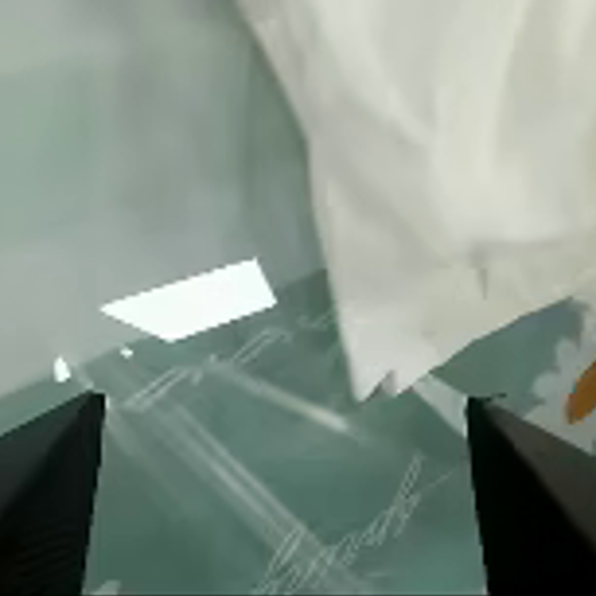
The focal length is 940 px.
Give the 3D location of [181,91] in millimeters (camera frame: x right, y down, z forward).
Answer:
(-30, -52, 236)

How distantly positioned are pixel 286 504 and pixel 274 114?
0.153m

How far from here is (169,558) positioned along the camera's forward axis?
0.313m

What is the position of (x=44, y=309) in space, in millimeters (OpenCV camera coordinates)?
(-64, 3, 237)

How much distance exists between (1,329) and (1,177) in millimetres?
40

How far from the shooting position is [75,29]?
210 millimetres

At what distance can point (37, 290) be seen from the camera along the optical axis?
0.766 feet

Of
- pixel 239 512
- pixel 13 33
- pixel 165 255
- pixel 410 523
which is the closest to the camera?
pixel 13 33

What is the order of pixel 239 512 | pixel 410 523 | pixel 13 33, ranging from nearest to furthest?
pixel 13 33, pixel 239 512, pixel 410 523

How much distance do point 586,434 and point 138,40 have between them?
0.363 m

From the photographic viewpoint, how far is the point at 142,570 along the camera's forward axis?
0.306m

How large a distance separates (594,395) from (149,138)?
1.066 ft

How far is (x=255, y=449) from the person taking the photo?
1.045 ft

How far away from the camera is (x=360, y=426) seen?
35.5cm

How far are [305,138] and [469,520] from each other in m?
0.252

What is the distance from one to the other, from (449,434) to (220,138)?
203 mm

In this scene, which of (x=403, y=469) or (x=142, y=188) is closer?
(x=142, y=188)

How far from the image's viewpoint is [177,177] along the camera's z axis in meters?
0.246

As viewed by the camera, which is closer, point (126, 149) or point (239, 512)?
point (126, 149)

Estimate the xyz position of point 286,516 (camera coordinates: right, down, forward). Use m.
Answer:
(-0.004, 0.081, 0.348)

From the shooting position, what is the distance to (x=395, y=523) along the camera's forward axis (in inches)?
15.99

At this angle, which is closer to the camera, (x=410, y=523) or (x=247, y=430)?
(x=247, y=430)

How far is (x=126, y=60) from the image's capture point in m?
0.222
